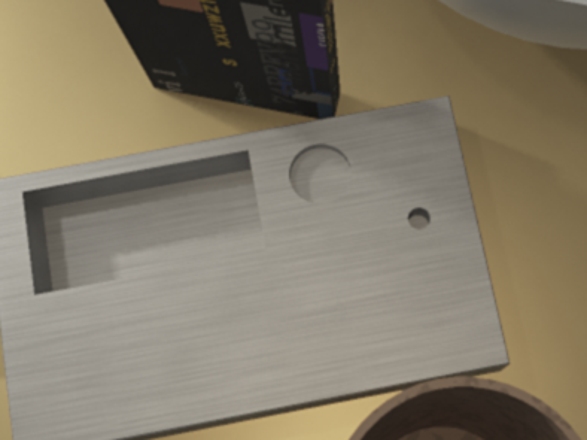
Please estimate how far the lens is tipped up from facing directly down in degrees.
17°

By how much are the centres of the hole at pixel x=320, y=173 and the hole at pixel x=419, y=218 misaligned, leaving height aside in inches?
1.4 inches

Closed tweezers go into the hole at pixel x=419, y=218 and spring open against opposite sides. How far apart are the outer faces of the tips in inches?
0.3 inches

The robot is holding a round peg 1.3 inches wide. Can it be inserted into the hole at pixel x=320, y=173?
no

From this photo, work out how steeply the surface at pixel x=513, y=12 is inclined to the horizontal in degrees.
84°

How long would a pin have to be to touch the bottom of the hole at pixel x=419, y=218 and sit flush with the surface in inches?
0.4 inches

